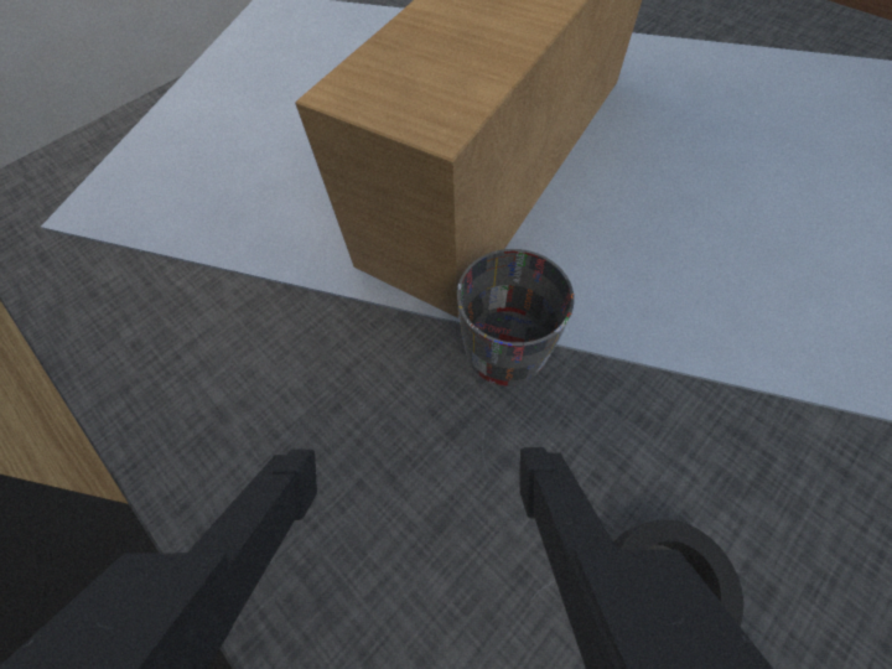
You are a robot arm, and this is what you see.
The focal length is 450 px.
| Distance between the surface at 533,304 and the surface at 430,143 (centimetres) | 10.8 |
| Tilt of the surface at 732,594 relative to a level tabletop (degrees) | 0 |
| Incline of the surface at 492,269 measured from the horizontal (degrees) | 87 |
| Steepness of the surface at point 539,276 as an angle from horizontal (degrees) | 87 |
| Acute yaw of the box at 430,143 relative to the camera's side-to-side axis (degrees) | 59 |
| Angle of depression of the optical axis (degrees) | 61 |
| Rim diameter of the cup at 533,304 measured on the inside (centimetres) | 5.0 |
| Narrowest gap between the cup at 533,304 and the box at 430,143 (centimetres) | 0.7 |
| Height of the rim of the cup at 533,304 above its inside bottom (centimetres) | 5.0 |
